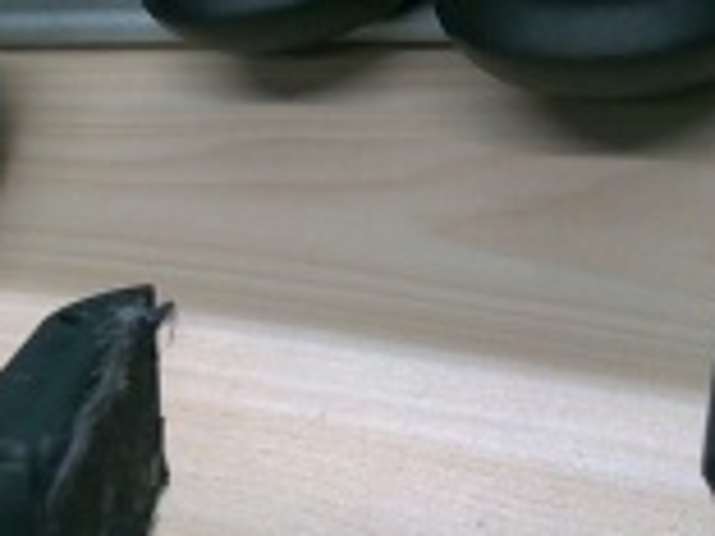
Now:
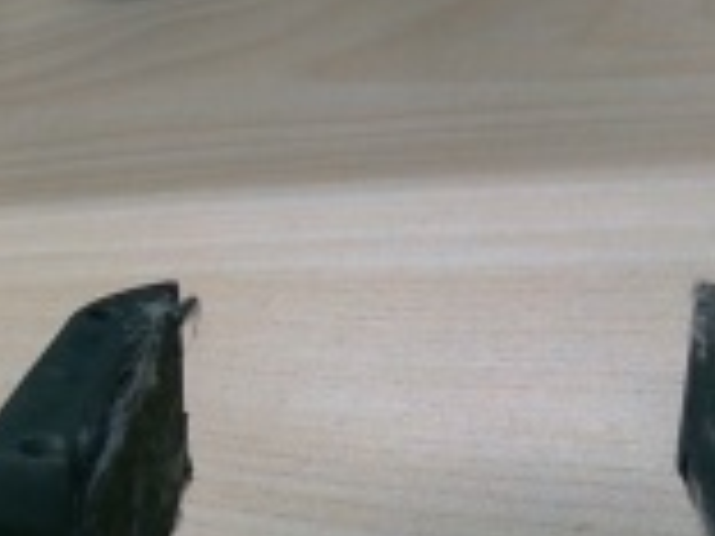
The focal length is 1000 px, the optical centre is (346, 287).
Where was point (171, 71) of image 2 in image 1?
[285, 191]
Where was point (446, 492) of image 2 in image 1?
out of view
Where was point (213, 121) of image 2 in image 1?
[333, 257]
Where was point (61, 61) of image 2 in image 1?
[163, 153]
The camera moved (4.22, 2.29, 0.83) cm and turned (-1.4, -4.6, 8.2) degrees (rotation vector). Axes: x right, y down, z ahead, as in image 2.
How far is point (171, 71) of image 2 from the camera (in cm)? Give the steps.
In image 1: (285, 191)
Lens distortion: small
Without the rotation = (285, 191) rotated by (1.4, 4.6, -8.2) degrees = (350, 171)
Shift in x = 350 − 171 = 179 px
Pixels from centre = 350 − 346 = 4 px
Depth = (focal length × move right − pixels from centre × move ahead) / shift = (1000 × 4.22 − 4 × 0.83) / 179 = (4220 − 3.32) / 179 = 4216.68 / 179 = 23.6 cm
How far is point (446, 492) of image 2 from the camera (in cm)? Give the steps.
In image 1: out of view, so can't triangulate
Depth ≈ 13.5 cm
